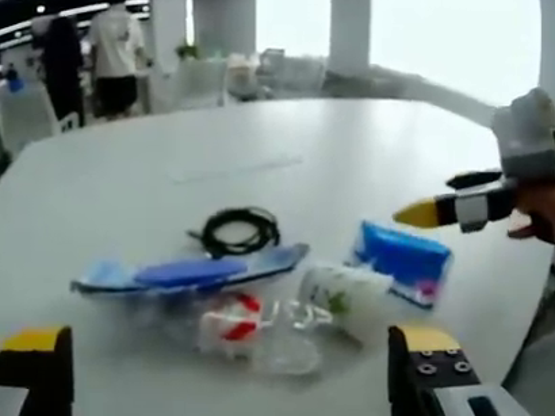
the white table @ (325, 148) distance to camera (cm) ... 73.1
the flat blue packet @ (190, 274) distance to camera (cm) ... 24.5
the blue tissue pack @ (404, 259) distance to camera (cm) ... 34.2
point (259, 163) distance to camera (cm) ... 61.8
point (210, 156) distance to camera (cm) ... 63.3
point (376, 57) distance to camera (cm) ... 247.8
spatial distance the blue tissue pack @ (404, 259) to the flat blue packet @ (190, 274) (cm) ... 26.1
